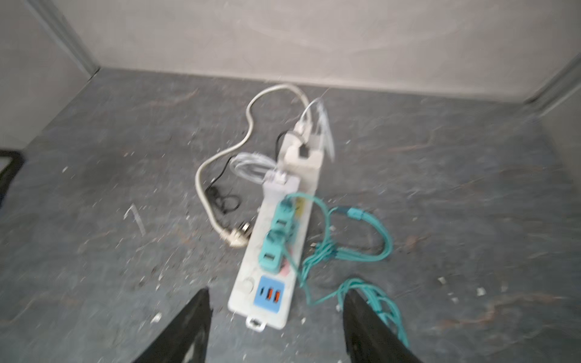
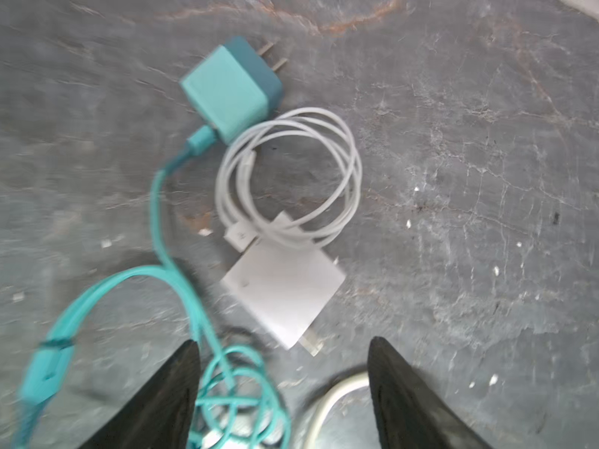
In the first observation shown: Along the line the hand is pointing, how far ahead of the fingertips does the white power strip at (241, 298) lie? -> About 111 millimeters.
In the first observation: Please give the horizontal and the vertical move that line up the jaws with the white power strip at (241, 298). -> 52 millimeters to the left, then 158 millimeters down.
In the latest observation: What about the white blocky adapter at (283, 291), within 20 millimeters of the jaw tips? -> No.
